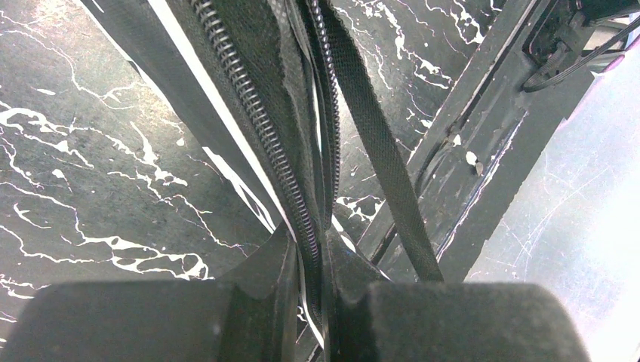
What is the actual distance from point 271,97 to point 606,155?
543 millimetres

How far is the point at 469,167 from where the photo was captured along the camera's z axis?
370mm

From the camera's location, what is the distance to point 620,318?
0.525 meters

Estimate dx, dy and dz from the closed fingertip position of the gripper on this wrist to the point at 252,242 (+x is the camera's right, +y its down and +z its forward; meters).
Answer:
(-0.055, 0.036, 0.154)

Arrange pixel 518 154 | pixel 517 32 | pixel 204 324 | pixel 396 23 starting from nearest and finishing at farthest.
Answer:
pixel 204 324 < pixel 396 23 < pixel 517 32 < pixel 518 154

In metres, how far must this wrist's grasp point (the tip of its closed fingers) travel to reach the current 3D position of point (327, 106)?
0.065

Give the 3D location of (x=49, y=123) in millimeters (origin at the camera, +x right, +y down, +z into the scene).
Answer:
(-193, -45, 236)

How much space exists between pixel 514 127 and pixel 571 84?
9.8 centimetres

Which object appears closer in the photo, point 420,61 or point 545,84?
point 420,61

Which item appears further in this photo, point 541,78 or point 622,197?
point 622,197

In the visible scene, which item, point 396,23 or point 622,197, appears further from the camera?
point 622,197

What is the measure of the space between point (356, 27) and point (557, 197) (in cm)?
34.7

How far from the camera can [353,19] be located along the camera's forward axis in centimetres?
29.3

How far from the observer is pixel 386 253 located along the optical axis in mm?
360

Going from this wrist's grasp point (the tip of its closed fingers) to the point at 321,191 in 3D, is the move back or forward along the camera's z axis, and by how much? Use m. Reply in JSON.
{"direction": "back", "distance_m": 0.042}

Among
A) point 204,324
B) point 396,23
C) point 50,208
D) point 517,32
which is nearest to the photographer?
point 204,324

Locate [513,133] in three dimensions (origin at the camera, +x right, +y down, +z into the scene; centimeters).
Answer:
(23.3, -6.0, 37.9)

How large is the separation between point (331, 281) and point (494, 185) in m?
0.371

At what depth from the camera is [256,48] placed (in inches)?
3.03

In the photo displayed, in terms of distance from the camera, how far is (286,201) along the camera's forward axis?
0.311 ft

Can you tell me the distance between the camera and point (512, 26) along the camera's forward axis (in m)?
0.351

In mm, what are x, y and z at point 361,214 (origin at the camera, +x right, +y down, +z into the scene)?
(48, 31, 334)

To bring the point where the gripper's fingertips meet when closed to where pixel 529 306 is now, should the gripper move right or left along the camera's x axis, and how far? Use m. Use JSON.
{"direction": "right", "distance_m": 0.023}

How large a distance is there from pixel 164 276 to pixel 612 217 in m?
0.594

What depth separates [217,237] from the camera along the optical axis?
0.292 metres

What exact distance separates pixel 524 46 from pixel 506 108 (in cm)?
6.9

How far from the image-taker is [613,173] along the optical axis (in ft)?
1.479
